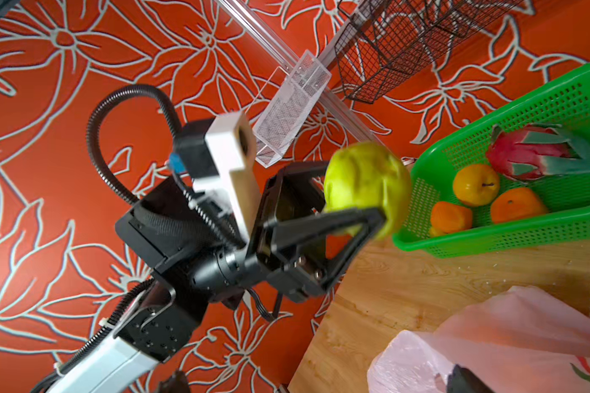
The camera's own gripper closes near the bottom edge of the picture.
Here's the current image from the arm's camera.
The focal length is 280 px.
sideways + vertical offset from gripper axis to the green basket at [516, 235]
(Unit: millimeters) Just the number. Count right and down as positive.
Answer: [+288, +114]
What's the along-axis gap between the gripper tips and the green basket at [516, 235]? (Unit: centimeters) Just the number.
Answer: 29.3
